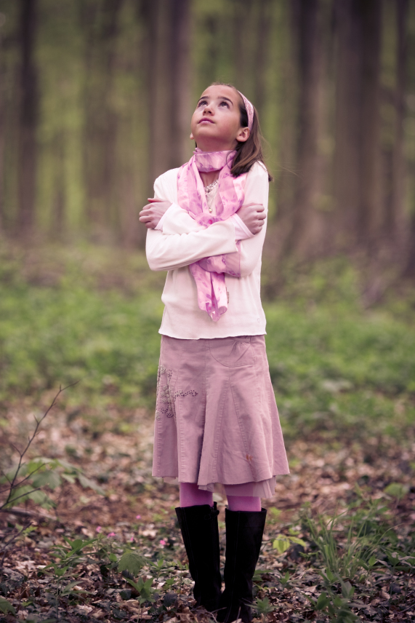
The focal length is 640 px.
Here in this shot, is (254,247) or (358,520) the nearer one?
(254,247)

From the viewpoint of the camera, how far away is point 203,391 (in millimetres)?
2864

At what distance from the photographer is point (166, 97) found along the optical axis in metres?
15.5

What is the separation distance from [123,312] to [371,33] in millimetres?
10964

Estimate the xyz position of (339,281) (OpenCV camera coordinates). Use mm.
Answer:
(2485, -568, 12094)

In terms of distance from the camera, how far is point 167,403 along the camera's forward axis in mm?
2940

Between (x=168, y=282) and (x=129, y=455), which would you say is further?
(x=129, y=455)

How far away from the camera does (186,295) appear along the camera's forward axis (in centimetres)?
291

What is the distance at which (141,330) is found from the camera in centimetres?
894

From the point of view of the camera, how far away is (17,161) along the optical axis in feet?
68.9

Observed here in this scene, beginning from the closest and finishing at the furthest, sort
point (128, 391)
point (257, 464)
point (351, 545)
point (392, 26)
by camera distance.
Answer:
point (257, 464) → point (351, 545) → point (128, 391) → point (392, 26)

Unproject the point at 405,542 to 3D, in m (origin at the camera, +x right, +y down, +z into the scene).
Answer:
(1.18, 1.38, 3.80)

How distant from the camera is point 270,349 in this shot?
27.2ft

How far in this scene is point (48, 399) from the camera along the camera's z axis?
6.72 metres

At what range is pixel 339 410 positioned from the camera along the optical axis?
6513mm

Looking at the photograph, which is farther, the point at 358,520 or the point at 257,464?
the point at 358,520

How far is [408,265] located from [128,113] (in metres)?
14.6

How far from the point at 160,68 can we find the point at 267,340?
9900 millimetres

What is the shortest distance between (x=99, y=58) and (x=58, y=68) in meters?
2.00

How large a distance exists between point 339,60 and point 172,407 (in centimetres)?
1684

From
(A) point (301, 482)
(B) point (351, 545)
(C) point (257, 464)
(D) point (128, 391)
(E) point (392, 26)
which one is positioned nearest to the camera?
(C) point (257, 464)

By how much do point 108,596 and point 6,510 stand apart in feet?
2.87

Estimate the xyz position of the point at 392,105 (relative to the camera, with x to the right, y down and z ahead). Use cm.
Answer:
(561, -624, 1953)
